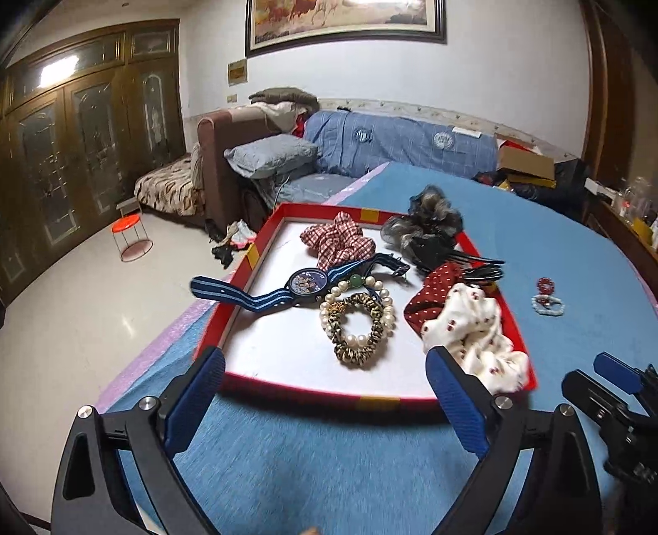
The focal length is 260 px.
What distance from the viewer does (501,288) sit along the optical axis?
0.886 ft

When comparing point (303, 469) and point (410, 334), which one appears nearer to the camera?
point (303, 469)

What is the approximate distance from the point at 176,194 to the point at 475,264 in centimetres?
218.6

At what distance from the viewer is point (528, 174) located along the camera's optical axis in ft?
3.291

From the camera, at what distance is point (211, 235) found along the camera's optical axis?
1774 mm

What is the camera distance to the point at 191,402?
7.1 cm

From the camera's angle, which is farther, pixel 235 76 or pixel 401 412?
pixel 235 76

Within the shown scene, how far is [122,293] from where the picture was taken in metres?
1.329

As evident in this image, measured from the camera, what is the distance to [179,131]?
271.2 cm

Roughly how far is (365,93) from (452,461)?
86.18 inches

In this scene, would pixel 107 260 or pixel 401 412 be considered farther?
pixel 107 260

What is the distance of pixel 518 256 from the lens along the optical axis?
33.3cm

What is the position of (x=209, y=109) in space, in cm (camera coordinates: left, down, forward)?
(144.6, -195.6, 245.2)

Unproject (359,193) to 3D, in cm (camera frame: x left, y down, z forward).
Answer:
(-5.7, -14.0, 47.1)

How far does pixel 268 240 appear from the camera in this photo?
0.984 ft

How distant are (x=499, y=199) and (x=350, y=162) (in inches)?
51.73

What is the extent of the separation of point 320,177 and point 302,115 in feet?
2.246

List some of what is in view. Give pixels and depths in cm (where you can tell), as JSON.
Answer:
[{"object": "white scrunchie", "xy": [473, 331], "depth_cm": 15.9}, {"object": "orange stool", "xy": [131, 236], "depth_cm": 182.6}, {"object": "blue-covered sofa", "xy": [394, 139], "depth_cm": 154.2}, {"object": "checked scrunchie", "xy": [336, 243], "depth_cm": 26.7}, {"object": "pearl bracelet", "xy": [379, 289]}, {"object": "red dotted scrunchie", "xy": [436, 289], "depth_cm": 20.9}]
